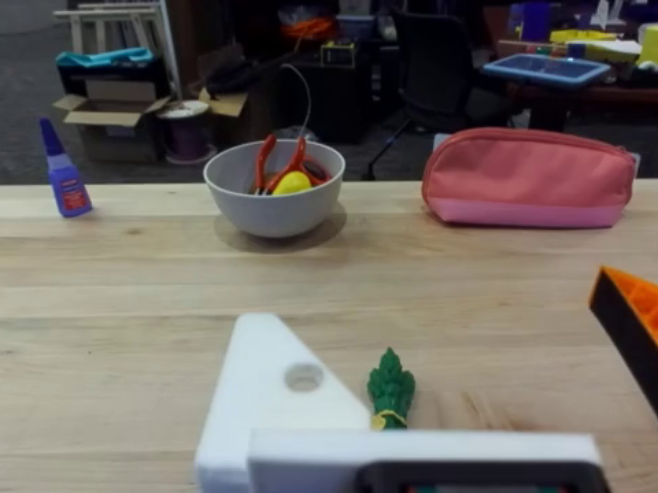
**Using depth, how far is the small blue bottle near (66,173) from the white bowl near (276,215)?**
28.7 cm

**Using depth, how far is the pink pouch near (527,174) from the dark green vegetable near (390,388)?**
32.0 cm

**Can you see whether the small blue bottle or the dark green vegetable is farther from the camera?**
the small blue bottle

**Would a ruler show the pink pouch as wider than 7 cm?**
yes

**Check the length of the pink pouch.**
23.4 cm

